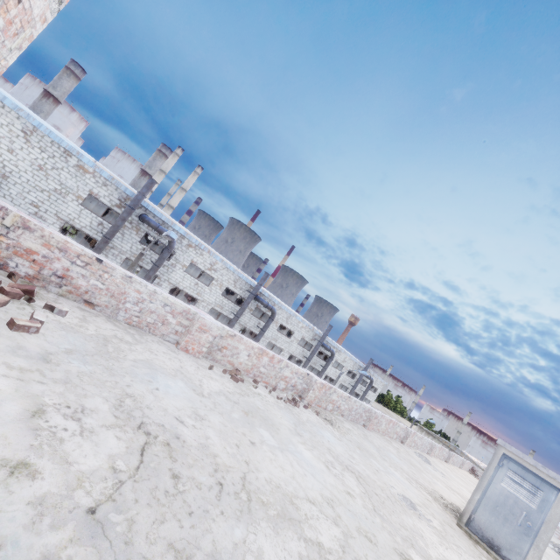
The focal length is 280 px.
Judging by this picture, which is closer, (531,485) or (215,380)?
(215,380)

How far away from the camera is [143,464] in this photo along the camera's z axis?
238 cm

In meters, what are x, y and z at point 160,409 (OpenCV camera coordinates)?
(-1.41, 1.53, 3.31)

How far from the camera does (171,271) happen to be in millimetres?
24672

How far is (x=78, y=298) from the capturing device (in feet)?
15.0

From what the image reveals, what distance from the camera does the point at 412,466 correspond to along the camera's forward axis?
399 inches

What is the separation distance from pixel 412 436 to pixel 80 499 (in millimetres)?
16101

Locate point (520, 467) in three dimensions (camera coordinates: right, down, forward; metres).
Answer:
(5.69, 4.45, 6.63)

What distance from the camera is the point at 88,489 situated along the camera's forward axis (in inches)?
74.4

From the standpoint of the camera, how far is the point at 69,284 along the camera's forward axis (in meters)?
4.46

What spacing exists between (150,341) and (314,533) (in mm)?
3766

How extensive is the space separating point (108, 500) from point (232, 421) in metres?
2.43

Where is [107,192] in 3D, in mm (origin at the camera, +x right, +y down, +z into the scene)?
(-12643, -6369, 20484)

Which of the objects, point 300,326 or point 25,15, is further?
point 300,326

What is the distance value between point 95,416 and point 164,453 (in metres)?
0.72

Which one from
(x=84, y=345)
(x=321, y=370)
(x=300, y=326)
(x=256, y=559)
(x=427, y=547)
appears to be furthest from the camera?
(x=321, y=370)

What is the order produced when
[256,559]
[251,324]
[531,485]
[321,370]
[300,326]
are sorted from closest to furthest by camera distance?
[256,559]
[531,485]
[251,324]
[300,326]
[321,370]

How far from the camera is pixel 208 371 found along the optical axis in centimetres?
559

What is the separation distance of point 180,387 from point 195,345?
65.7 inches

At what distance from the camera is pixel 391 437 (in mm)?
13258

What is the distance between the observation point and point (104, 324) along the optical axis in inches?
177

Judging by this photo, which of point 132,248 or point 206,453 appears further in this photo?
point 132,248

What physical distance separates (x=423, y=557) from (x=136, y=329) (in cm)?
580
